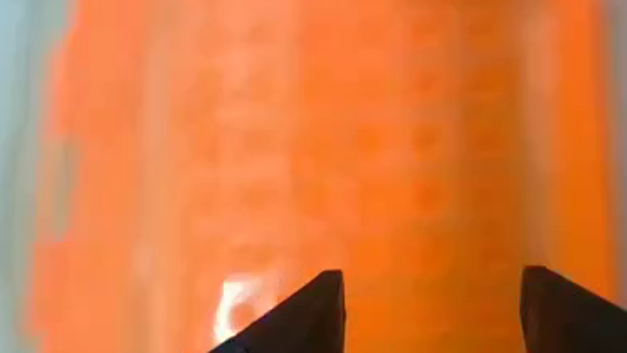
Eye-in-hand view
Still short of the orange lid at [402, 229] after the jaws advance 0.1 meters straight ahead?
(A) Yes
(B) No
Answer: B
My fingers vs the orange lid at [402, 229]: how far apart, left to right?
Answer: 0.006 meters to the left.
